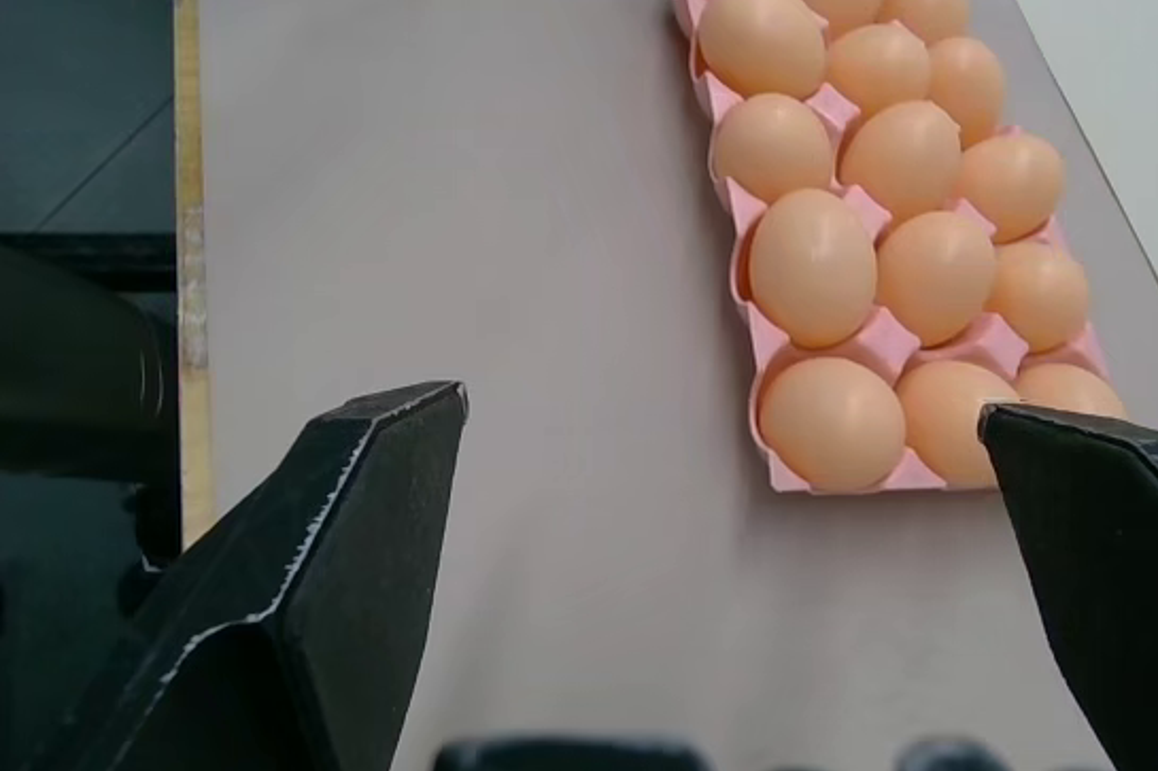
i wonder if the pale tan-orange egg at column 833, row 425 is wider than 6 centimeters Nope
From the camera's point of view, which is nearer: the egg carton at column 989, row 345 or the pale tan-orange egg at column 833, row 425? The pale tan-orange egg
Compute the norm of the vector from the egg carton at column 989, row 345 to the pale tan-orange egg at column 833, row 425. 7.6 centimeters
